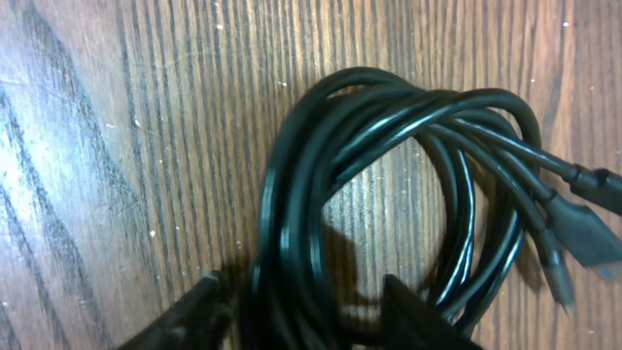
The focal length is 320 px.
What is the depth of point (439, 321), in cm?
6.5
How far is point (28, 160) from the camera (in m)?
0.085
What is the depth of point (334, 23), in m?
0.100
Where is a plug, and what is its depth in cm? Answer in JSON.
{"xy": [595, 184], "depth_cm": 10.5}
